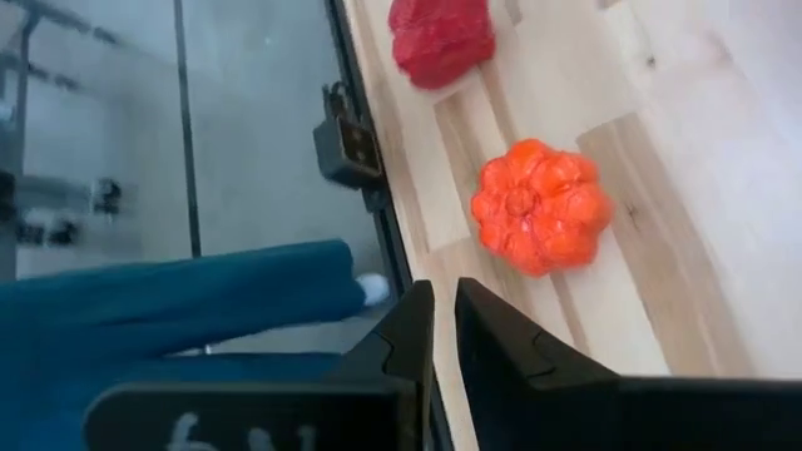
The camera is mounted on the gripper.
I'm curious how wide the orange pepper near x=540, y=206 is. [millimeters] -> 69
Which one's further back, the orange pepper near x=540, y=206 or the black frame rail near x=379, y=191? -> black frame rail
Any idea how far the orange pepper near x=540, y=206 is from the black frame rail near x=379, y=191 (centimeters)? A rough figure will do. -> 15
